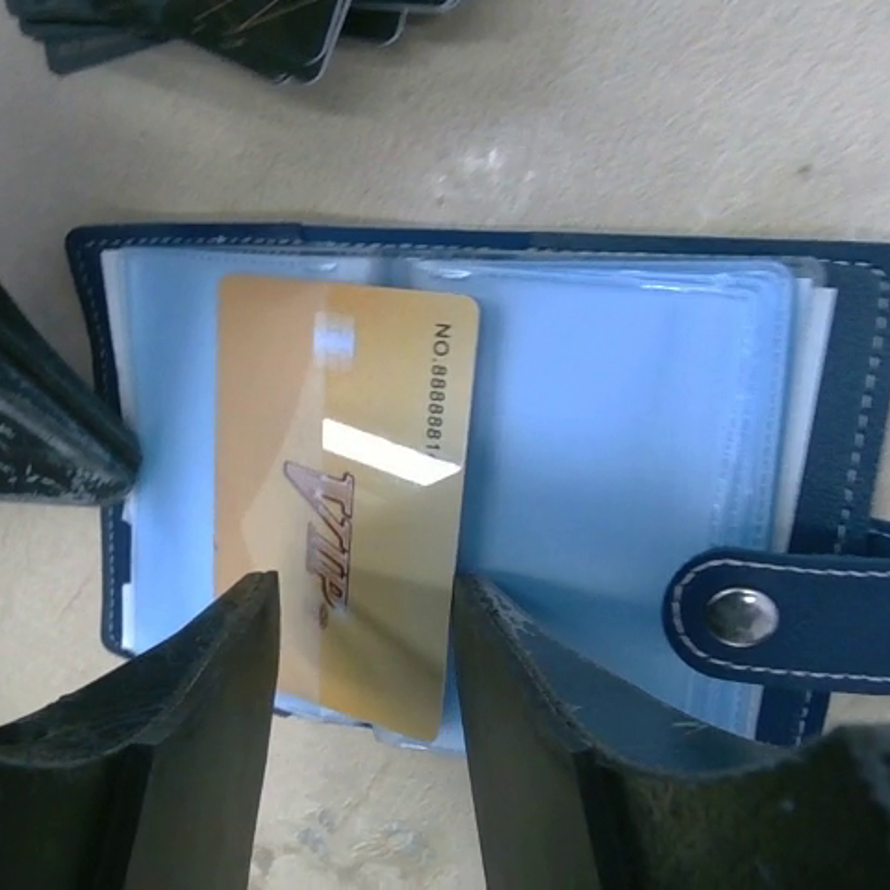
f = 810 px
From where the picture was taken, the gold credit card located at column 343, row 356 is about 15.0 cm away.
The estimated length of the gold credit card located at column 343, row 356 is 8.5 cm.
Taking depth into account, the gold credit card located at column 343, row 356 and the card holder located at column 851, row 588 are 9.2 cm apart.
